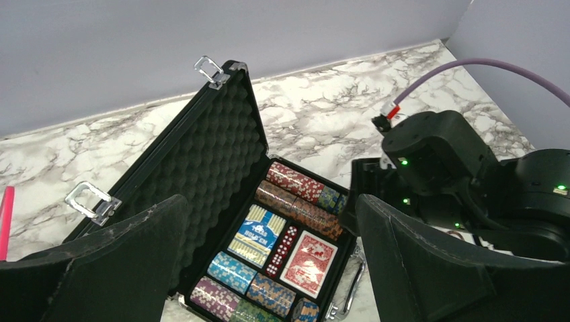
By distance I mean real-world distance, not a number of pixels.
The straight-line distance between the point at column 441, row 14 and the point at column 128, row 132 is 80.9 cm.
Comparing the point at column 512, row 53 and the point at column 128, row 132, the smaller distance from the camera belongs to the point at column 128, row 132.
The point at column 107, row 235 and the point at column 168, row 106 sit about 60.8 cm from each other.
